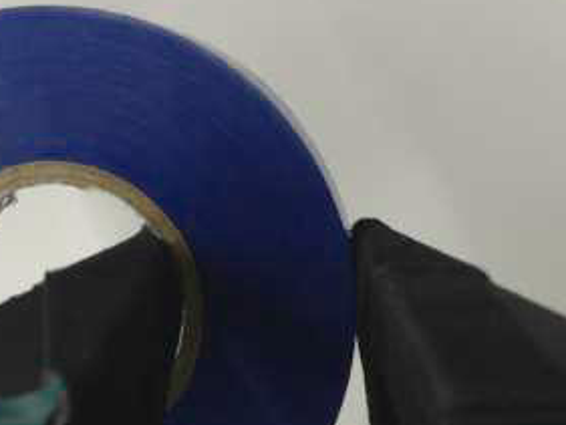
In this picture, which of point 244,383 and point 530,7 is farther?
point 530,7

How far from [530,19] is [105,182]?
12.7cm

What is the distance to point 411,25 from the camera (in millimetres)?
250

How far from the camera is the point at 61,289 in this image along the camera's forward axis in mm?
123

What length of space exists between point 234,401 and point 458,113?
0.116 meters

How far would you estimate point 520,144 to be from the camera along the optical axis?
0.821 ft

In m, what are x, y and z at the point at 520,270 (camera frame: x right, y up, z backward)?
(0.045, -0.011, -0.248)

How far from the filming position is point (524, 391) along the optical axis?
0.096 metres

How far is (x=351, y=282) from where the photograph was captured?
139 mm

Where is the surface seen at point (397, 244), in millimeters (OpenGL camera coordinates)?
(12, -4, -142)

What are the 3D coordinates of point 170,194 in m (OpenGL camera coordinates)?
(-0.013, 0.002, -0.148)

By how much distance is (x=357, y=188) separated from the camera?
0.246 metres

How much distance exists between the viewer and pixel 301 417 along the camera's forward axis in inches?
5.87

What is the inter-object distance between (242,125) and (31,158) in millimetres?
25

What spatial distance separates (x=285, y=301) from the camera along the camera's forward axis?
5.76 inches

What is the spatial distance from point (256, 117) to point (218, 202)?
0.010 metres

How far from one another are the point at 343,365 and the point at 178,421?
0.065ft

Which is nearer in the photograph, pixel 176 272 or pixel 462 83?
pixel 176 272

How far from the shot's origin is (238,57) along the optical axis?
246 millimetres

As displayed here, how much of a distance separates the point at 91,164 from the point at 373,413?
45mm

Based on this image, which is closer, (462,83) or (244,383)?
(244,383)
